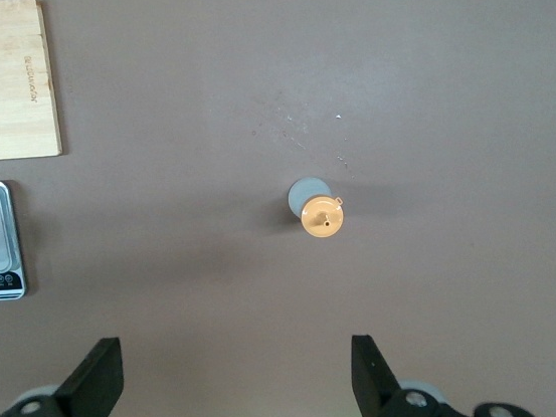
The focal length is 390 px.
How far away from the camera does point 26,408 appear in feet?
0.332

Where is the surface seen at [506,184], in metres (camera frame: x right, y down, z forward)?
(0.379, -0.040, 0.656)

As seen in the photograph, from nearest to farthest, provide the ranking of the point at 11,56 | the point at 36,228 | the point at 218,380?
1. the point at 11,56
2. the point at 36,228
3. the point at 218,380

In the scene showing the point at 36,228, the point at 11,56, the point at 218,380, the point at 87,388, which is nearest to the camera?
the point at 87,388

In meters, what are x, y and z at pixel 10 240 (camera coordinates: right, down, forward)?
(-0.440, 0.053, 0.620)

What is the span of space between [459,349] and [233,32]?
66.8cm

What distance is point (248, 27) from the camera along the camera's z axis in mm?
601

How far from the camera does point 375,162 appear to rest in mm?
644

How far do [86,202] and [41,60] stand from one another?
23.3 cm

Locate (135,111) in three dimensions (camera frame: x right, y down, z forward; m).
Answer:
(-0.232, -0.158, 0.619)

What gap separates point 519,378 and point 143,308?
0.687 metres

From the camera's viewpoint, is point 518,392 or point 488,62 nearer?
point 488,62

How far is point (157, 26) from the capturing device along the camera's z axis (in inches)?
23.46

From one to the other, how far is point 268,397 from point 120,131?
21.19 inches

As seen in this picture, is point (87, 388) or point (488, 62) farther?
point (488, 62)

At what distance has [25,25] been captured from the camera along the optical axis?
1.890 ft

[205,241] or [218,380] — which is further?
[218,380]

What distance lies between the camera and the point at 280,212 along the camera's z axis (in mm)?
655

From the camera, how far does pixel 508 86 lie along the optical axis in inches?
24.69

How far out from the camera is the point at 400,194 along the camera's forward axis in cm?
65.5

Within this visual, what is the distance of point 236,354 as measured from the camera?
698mm

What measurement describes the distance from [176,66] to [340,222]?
0.360 m

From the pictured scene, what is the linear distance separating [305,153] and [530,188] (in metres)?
0.381
